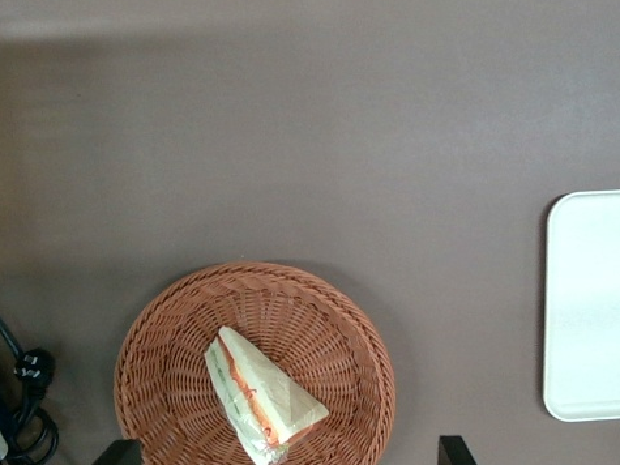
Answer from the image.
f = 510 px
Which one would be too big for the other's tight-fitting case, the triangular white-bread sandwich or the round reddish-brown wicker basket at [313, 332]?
The round reddish-brown wicker basket.
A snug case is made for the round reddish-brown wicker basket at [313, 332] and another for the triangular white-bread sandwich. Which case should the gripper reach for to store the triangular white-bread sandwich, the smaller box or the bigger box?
The smaller box.
